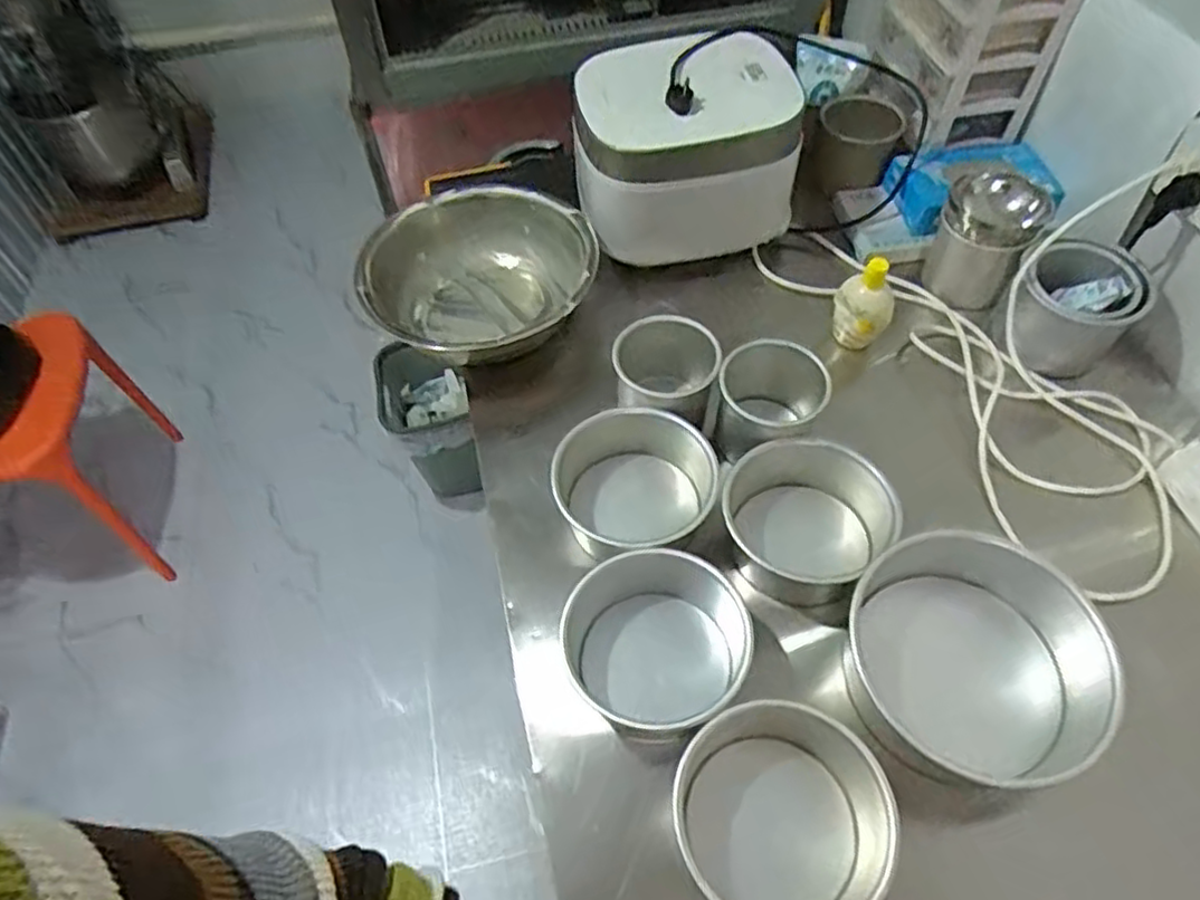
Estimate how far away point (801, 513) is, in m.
0.708
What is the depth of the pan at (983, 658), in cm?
65.6
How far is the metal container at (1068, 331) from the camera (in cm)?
86.1
